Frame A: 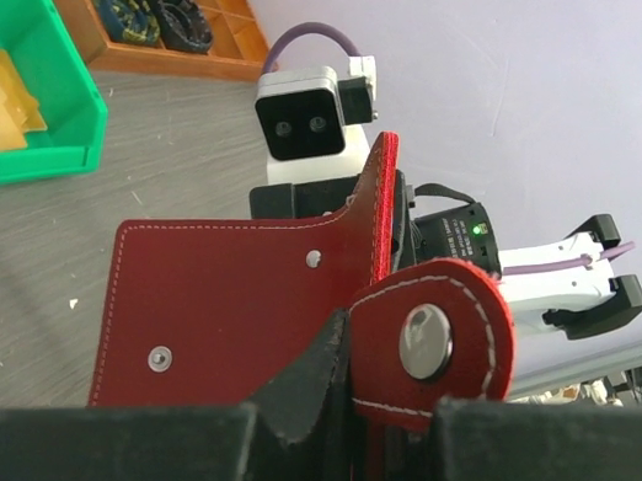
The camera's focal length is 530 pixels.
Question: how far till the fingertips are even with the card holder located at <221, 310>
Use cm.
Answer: Roughly 2.1 centimeters.

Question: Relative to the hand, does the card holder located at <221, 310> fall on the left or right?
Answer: Left.

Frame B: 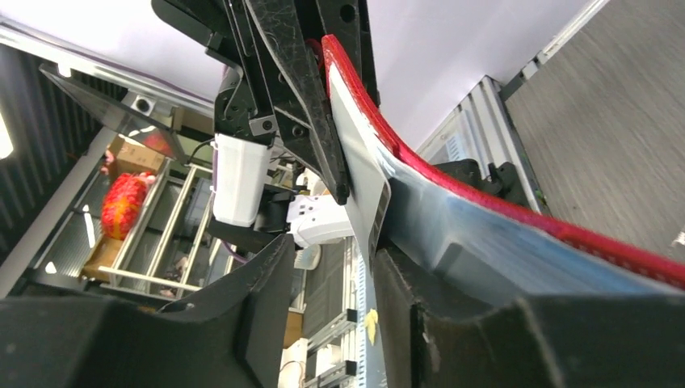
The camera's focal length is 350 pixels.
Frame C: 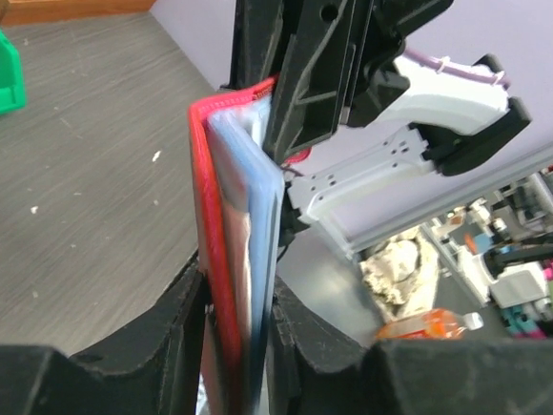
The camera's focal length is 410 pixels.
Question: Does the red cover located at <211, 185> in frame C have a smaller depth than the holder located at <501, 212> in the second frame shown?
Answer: No.

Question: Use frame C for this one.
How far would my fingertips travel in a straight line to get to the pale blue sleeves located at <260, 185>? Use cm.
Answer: Roughly 5.6 centimeters.

